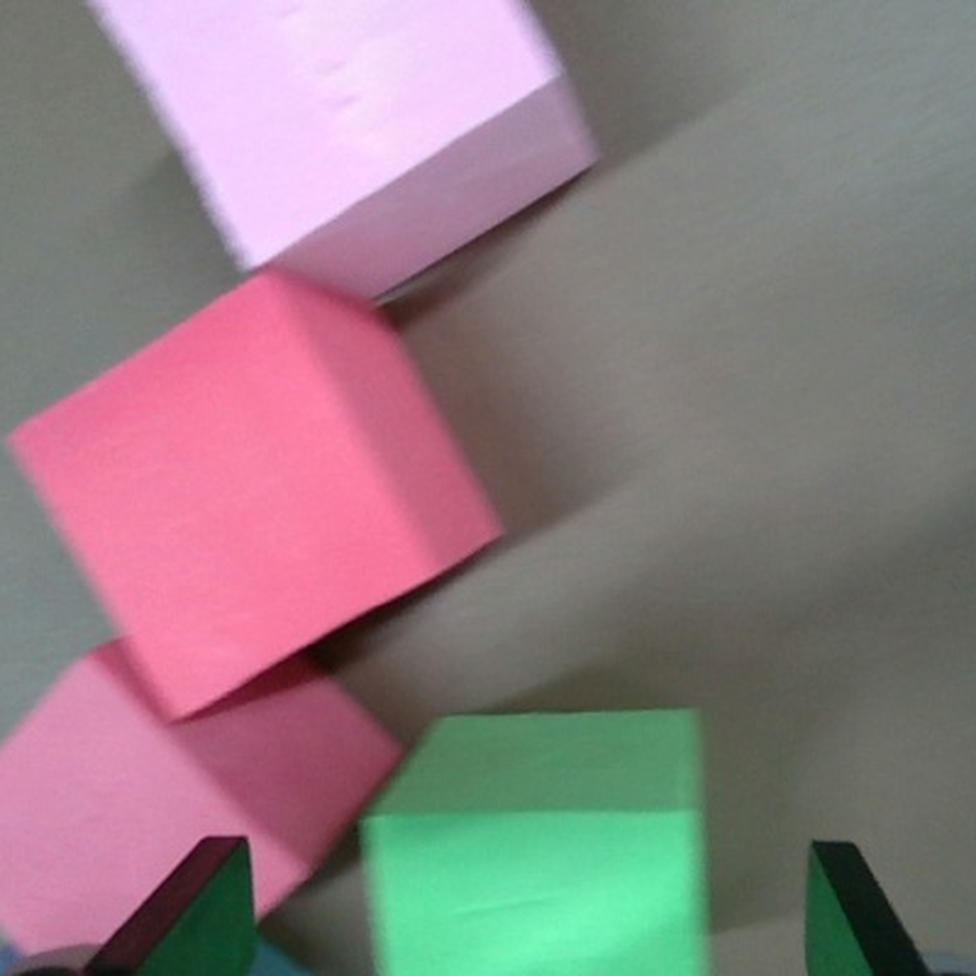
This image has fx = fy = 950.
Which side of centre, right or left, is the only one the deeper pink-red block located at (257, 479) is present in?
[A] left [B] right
[A]
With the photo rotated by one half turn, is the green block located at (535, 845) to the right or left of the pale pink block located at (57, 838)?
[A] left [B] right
[A]
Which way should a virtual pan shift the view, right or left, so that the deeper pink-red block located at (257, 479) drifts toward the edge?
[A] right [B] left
[A]
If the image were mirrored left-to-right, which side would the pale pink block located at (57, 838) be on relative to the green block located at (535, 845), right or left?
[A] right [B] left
[A]
